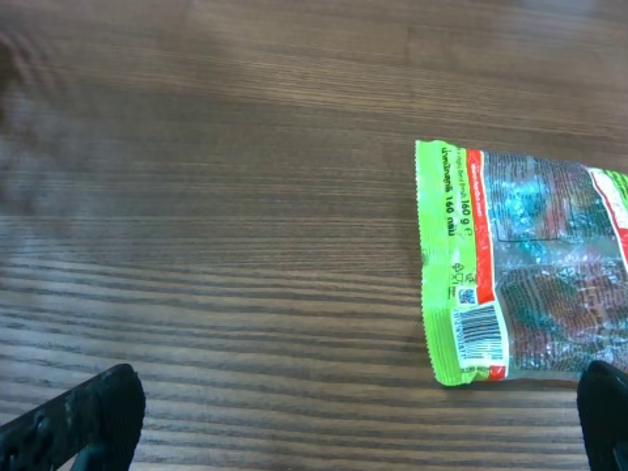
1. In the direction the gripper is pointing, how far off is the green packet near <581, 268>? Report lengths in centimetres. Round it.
Around 11 centimetres
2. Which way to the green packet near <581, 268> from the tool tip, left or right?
Right
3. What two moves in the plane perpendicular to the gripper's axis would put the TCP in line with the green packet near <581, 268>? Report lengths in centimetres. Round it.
Right 11 centimetres; down 4 centimetres
